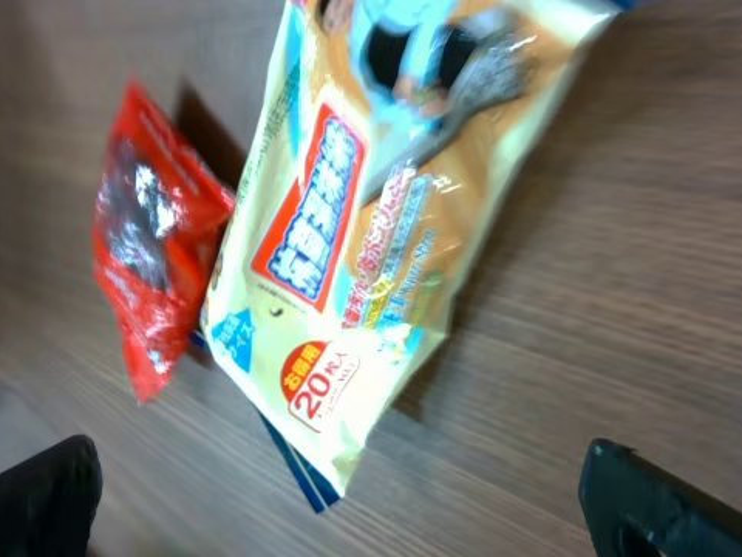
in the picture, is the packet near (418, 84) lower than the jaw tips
No
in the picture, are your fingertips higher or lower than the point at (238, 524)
Higher
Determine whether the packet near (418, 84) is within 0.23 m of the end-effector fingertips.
Yes
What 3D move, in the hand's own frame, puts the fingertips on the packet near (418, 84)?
0.023 m right, 0.061 m up, 0.091 m forward
